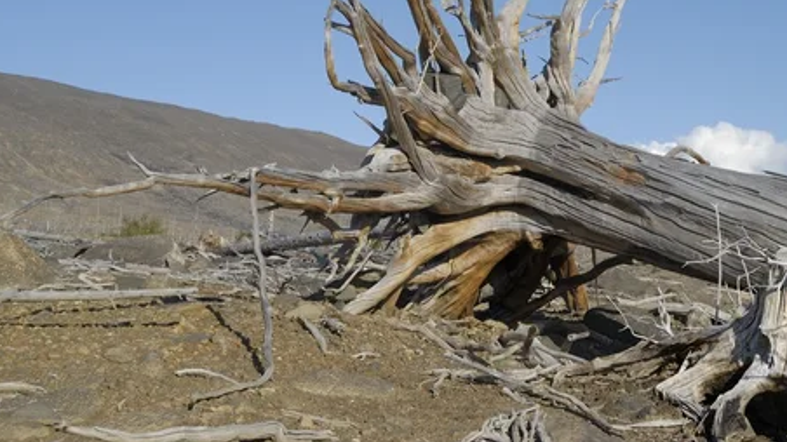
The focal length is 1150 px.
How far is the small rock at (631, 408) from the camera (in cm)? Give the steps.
Endpoints: (604, 407), (653, 407)
Physical size ≈ 24.9 cm
Size in the image = 653 − 604 = 49 px
Depth = focal length × physical size / size in the image = 1150 × 24.9 / 49 = 584.4 cm
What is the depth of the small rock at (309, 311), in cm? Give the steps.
Endpoints: (288, 310), (325, 313)
Physical size ≈ 22.5 cm
Size in the image = √((325 − 288)² + (313 − 310)²) = 37 px
Depth = focal length × physical size / size in the image = 1150 × 22.5 / 37 = 699.3 cm
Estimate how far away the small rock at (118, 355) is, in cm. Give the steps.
Endpoints: (103, 354), (135, 353)
Physical size ≈ 16.4 cm
Size in the image = √((135 − 103)² + (354 − 353)²) = 32 px
Depth = focal length × physical size / size in the image = 1150 × 16.4 / 32 = 589.4 cm
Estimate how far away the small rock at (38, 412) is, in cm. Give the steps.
Endpoints: (8, 411), (59, 414)
Physical size ≈ 22.5 cm
Size in the image = √((59 − 8)² + (414 − 411)²) = 51 px
Depth = focal length × physical size / size in the image = 1150 × 22.5 / 51 = 507.4 cm
